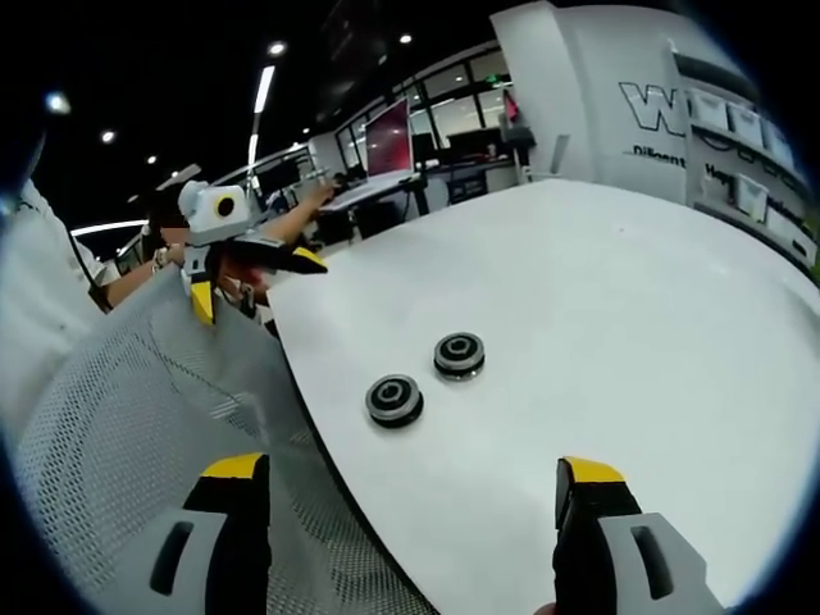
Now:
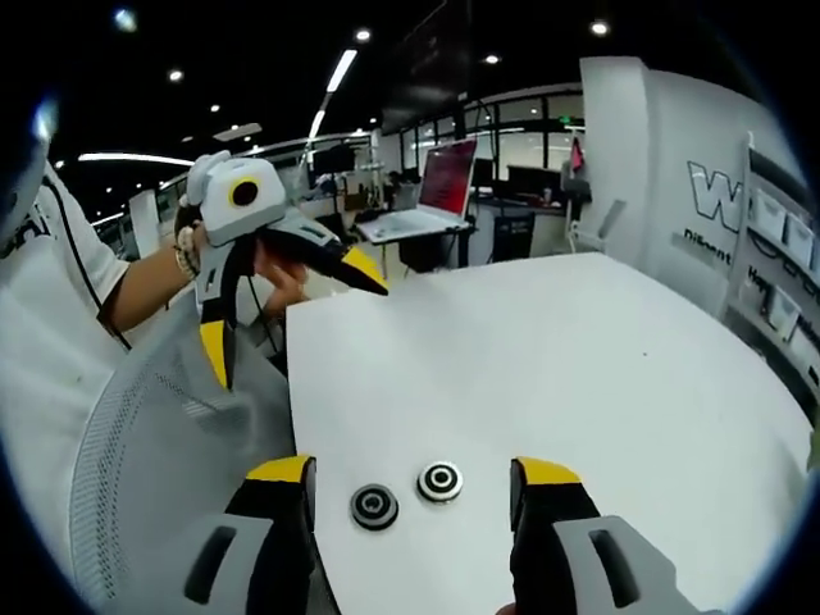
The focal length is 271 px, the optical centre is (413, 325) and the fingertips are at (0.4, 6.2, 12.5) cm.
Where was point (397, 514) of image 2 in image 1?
[421, 400]
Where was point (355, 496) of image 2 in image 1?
[370, 392]
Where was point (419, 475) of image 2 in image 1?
[435, 352]
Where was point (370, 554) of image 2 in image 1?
[397, 457]
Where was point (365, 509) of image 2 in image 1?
[384, 401]
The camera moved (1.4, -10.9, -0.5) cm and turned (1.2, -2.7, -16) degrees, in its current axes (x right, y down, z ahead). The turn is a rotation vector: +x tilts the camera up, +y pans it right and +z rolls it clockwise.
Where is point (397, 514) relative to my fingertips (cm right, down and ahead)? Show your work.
Same point in image 1: (421, 400)
Lens distortion: too large to triangulate
Depth: about 20.6 cm
Right of the camera: about -1.5 cm
Down from the camera: about 17.4 cm
Offset = (right, down, depth) - fingertips = (-1.5, 17.4, 20.6) - (0.4, 6.2, 12.5) = (-1.9, 11.2, 8.1) cm
Between the fingers? no
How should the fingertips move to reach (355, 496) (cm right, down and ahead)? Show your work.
Same point in image 1: (370, 392)
Lens distortion: too large to triangulate
Depth: about 21.1 cm
Right of the camera: about -5.4 cm
Down from the camera: about 15.8 cm
Offset = (right, down, depth) - fingertips = (-5.4, 15.8, 21.1) - (0.4, 6.2, 12.5) = (-5.8, 9.6, 8.6) cm
Between the fingers? no
